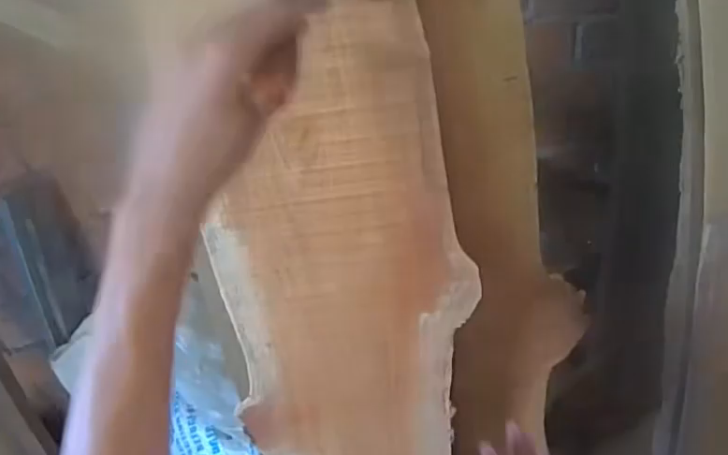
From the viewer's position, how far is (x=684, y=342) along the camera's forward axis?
0.57m

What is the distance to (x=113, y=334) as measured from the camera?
28.4 centimetres

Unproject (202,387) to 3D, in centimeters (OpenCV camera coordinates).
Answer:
(-25.2, 23.7, 84.1)

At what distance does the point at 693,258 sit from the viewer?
0.54 metres

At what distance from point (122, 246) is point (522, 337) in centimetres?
41.5

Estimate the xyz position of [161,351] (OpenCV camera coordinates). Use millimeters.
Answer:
(-113, 65, 300)

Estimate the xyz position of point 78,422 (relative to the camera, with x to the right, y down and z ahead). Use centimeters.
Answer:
(-15.6, 9.8, 27.2)

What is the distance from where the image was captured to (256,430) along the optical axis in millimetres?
549

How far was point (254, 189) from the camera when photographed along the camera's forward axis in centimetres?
46.3

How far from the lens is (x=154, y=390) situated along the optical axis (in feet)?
0.96

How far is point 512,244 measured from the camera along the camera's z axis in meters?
0.54

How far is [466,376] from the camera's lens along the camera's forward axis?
55.4cm

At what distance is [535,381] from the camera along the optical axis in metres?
0.60
